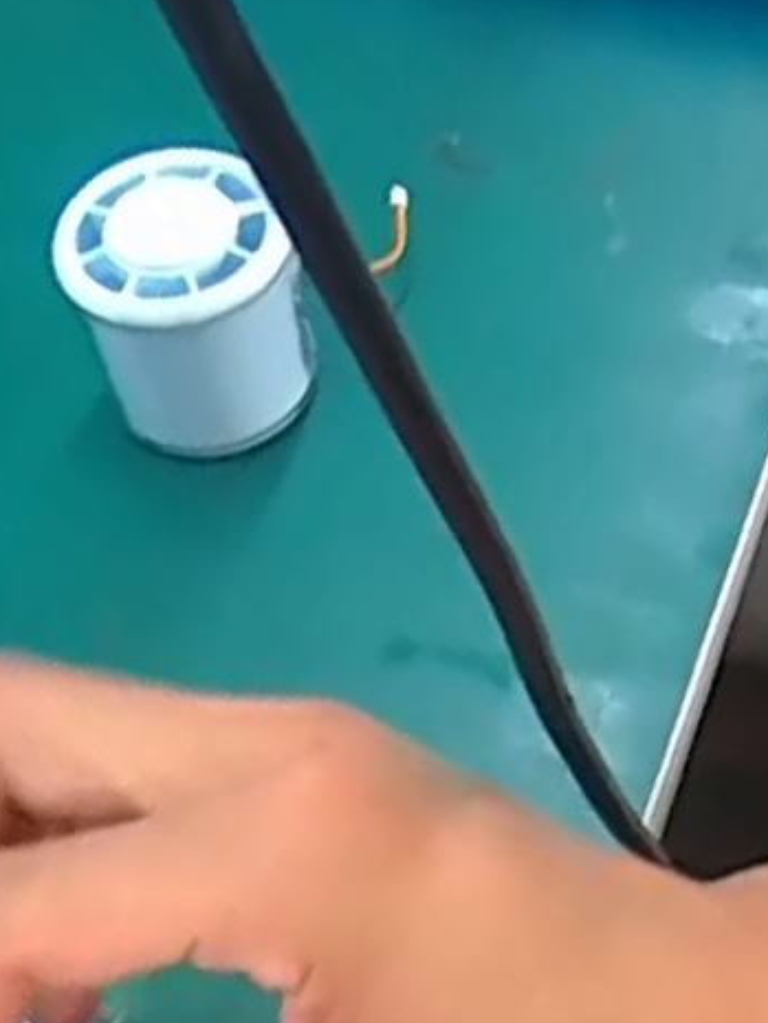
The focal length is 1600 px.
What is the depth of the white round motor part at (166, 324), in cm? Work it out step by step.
Endpoints: (122, 159), (263, 445)
True size ≈ 8.2 cm
Size in pixels = √((263 − 122)² + (445 − 159)²) = 319 px
Depth = focal length × true size ÷ size in pixels = 1600 × 8.2 ÷ 319 = 41.1 cm
